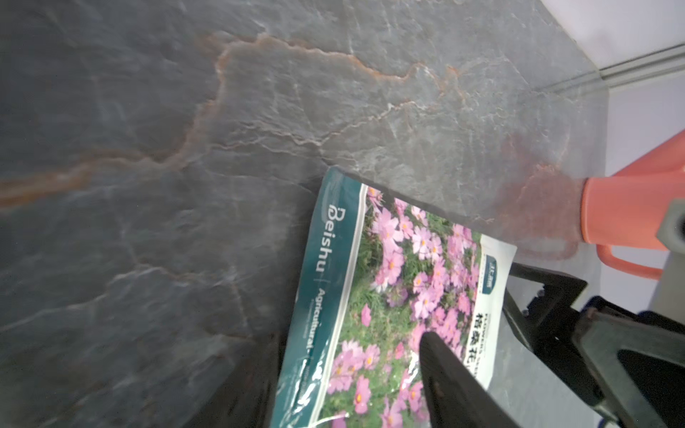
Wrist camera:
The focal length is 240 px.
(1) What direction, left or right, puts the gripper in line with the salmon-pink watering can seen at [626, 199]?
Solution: right
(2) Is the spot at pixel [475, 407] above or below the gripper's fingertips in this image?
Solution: below
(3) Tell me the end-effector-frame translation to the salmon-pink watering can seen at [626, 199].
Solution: right by 36.6 cm, down by 4.1 cm, forward by 22.2 cm
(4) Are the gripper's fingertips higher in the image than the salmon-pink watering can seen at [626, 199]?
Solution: no
